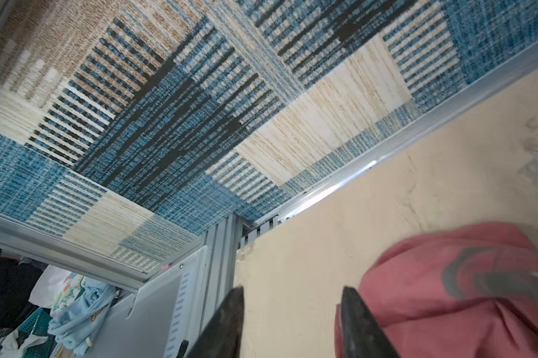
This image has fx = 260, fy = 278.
**How much should the claw move across and up or down to aim at the cloth located at column 473, row 318?
A) 11.2 cm to the left and 6.6 cm down
B) 11.2 cm to the right and 6.6 cm down
C) 11.2 cm to the left and 6.6 cm up
D) 11.2 cm to the right and 6.6 cm up**
B

**6.2 cm forward along the gripper axis — would that still leave it short of the cloth located at column 473, row 318?
A) No
B) Yes**
A

